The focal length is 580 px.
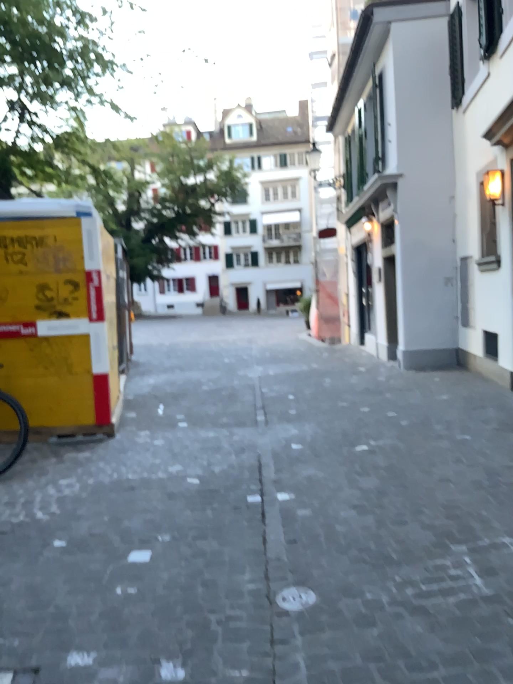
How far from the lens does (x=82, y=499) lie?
4.01 meters

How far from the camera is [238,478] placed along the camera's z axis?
4.33 m

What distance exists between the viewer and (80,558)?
3035 millimetres

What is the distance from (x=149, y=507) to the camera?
3.79 meters

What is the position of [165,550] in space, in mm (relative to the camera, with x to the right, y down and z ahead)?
(-482, 1160, 3098)

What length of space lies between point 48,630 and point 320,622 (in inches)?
43.7

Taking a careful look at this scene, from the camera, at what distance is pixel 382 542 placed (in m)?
2.98

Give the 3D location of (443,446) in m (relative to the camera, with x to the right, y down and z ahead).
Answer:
(1.50, 0.89, 4.61)

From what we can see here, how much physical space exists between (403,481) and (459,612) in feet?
5.33

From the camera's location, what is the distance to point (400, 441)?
192 inches

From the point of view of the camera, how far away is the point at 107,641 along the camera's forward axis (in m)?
2.26

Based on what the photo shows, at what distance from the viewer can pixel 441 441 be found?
4.77 meters

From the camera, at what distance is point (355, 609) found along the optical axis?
2387 mm

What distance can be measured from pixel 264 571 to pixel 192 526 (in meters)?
0.76

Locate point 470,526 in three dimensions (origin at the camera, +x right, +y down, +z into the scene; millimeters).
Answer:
(1141, 1018, 3061)
